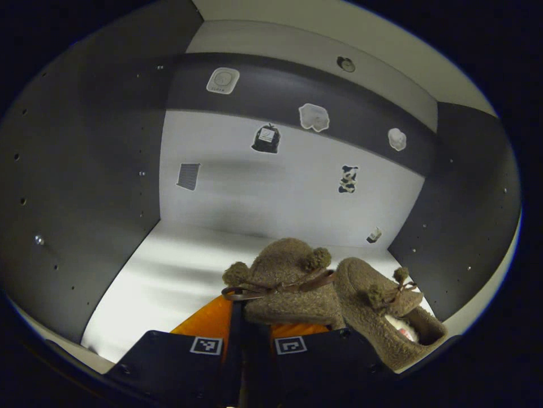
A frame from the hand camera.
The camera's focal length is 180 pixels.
please estimate depth for the spot at [290, 314]
Reply in plain English.
Answer: I'd say 84 mm.
Which object, the brown fuzzy shoe at pixel [287, 284] or the white shelf at pixel [170, 277], has more distance to the camera? Reply in plain English.
Answer: The white shelf, I'd say.
Is the spot at [300, 189] less than 100 mm from the camera? True or false?
Answer: False
In this picture, how far from the camera is the spot at [241, 333]? Reply in plain English.
Answer: It's about 66 mm away.
Work out how far the spot at [114, 145] is from the white shelf at pixel [170, 277]. Reply in plain English.
Answer: They're about 191 mm apart.
How far back from the lens is the spot at [130, 178]? Reply in plain English.
Answer: Somewhere near 178 mm.
